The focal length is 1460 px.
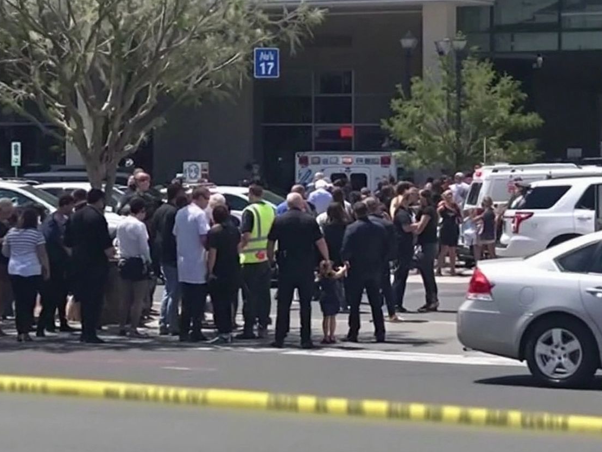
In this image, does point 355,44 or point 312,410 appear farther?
point 355,44

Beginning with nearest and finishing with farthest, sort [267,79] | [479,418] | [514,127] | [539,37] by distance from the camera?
[479,418]
[514,127]
[539,37]
[267,79]

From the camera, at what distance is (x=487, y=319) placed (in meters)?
13.3

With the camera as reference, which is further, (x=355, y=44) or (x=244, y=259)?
(x=355, y=44)

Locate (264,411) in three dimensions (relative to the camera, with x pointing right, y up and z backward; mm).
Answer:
(-306, -1535, -12058)

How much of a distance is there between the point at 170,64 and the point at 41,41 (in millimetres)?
1698

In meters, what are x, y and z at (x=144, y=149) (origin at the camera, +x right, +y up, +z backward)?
(-5.81, 2.84, -54.12)

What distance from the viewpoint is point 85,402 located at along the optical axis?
41.0 ft

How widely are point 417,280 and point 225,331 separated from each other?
381 inches

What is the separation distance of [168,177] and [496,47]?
1474 cm

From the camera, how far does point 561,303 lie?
1285cm

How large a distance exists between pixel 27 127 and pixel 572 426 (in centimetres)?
4651

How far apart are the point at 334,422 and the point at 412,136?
26.4 metres

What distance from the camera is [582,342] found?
12.9 meters

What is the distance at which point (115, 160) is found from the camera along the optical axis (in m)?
19.5

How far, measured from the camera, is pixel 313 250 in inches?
645

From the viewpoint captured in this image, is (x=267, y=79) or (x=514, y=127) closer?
(x=514, y=127)

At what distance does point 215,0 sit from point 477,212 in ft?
33.5

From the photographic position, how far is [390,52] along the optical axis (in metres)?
51.8

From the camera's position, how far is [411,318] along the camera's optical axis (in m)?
20.0

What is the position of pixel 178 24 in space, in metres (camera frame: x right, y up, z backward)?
(-1.53, 2.52, -18.20)

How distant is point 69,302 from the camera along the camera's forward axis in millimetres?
19298

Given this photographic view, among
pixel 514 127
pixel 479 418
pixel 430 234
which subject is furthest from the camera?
pixel 514 127
